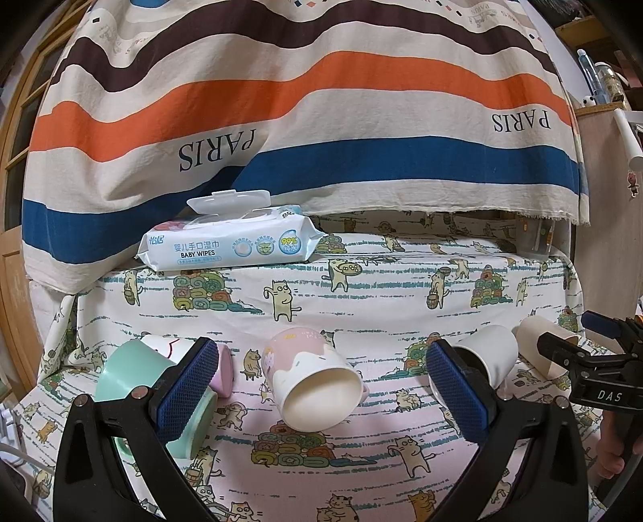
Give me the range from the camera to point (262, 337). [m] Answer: approx. 0.286 m
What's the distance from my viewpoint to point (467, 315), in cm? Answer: approx. 31.0 cm
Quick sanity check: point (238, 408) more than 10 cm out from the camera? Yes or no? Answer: yes
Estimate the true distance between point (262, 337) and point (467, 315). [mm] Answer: approx. 286 mm
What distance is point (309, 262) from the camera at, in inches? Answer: approx. 11.1 in
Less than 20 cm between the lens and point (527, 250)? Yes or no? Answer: no
